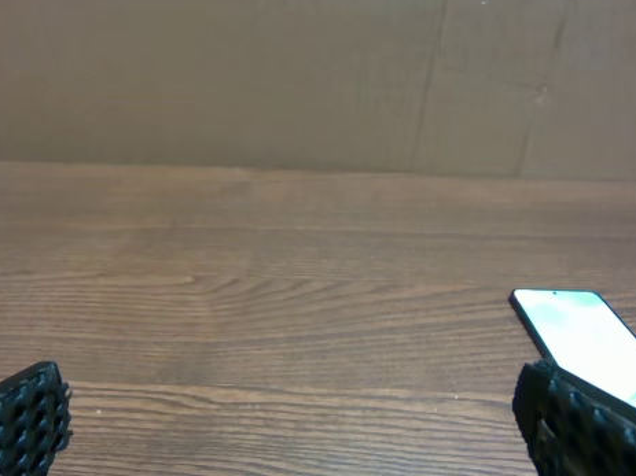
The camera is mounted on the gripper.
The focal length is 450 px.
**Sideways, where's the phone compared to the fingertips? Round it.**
23 cm to the right.

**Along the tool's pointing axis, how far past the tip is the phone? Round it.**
20 cm.

